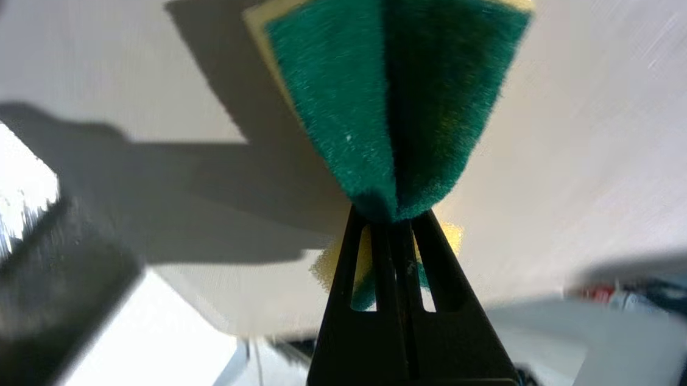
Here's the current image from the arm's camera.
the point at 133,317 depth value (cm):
26.2
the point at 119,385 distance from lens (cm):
26.4
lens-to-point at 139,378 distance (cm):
27.3
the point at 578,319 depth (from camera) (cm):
28.6
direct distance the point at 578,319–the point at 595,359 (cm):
3.5
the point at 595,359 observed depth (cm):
25.6
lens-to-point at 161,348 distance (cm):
27.9
